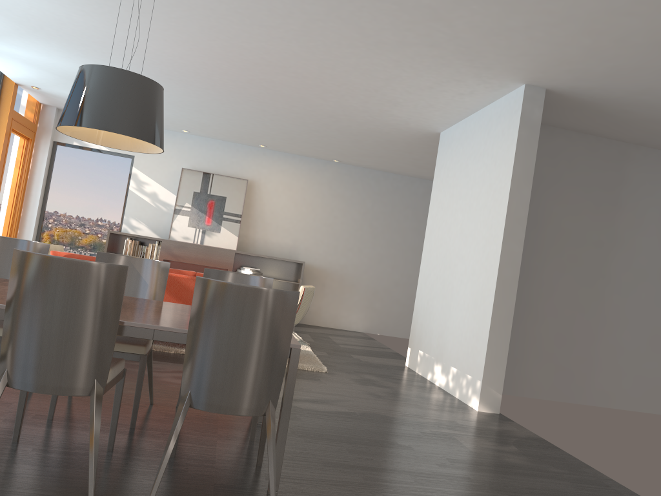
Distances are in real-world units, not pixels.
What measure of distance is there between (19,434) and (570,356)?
5.79 m

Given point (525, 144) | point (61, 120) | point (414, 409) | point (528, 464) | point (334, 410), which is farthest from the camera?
point (525, 144)

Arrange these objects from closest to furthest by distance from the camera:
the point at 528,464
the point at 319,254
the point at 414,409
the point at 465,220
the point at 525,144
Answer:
the point at 528,464 → the point at 414,409 → the point at 525,144 → the point at 465,220 → the point at 319,254

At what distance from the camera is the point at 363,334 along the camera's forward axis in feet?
35.2

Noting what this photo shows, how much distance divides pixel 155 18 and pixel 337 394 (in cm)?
385

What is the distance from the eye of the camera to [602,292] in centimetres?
676

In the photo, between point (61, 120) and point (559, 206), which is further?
point (559, 206)

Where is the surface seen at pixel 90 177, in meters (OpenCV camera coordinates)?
(-4.32, -1.17, 10.31)

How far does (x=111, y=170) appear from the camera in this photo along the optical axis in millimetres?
10379

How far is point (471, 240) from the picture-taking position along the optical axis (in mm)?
6136

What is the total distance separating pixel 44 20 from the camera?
19.2 feet

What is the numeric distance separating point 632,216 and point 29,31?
7216 mm

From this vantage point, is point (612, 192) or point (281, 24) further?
point (612, 192)

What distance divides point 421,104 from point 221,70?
7.67ft

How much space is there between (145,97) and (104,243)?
26.1 ft

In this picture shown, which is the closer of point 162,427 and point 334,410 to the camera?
point 162,427

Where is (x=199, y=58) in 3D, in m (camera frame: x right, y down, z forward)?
(-1.44, -2.02, 6.27)

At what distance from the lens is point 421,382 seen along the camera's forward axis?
6.43 metres

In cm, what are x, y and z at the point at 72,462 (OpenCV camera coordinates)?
(-122, 103, 270)

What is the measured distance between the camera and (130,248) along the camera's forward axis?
9.71 meters

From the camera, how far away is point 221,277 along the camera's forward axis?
3981 mm

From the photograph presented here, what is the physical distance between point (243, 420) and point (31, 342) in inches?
70.1

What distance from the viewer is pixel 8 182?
937cm
